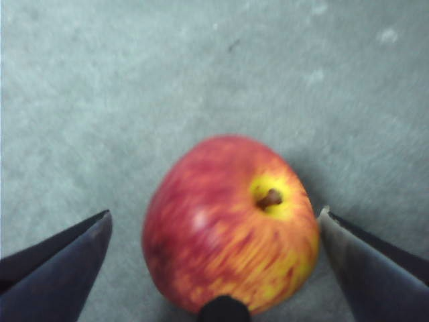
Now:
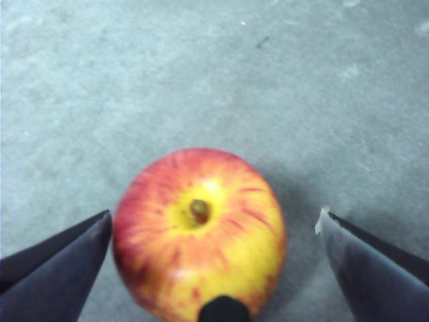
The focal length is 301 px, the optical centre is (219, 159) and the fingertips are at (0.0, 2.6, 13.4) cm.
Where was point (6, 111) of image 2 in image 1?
out of view
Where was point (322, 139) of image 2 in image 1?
[287, 139]
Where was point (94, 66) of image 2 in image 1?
[65, 65]
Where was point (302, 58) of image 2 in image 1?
[271, 62]
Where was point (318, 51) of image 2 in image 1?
[286, 55]
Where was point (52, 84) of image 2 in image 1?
[21, 83]
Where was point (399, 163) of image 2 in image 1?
[357, 163]
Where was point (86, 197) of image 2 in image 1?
[52, 197]
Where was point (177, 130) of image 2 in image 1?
[147, 130]
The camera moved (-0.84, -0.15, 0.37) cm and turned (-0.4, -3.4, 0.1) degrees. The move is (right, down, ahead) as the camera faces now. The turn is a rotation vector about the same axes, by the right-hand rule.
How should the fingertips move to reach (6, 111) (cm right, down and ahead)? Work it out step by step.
Same point in image 1: out of view, so can't triangulate
Estimated depth: about 27.3 cm
Right of the camera = (x - centre x) * depth / focal length = (6 - 219) * 27.3 / 301 = -19.3 cm
Down from the camera = (y - centre y) * depth / focal length = (111 - 159) * 27.3 / 301 = -4.4 cm
From the fingertips = (right, down, depth) - fingertips = (-19.3, -4.4, 27.3) - (0.0, 2.6, 13.4) = (-19.3, -7.0, 13.9) cm
Between the fingers? no
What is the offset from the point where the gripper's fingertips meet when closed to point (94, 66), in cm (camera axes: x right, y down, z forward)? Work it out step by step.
Same point in image 1: (65, 65)
Lens distortion: small
With the camera's turn undone = (65, 65) rotated by (0.4, 3.4, -0.1) degrees = (86, 66)
Disparity in x = 86 - 94 = -8 px, too small to triangulate
Estimated depth: about 28.2 cm
Right of the camera = (x - centre x) * depth / focal length = (94 - 219) * 28.2 / 301 = -11.7 cm
Down from the camera = (y - centre y) * depth / focal length = (66 - 159) * 28.2 / 301 = -8.7 cm
From the fingertips = (right, down, depth) - fingertips = (-11.7, -8.7, 28.2) - (0.0, 2.6, 13.4) = (-11.7, -11.3, 14.8) cm
Between the fingers? no
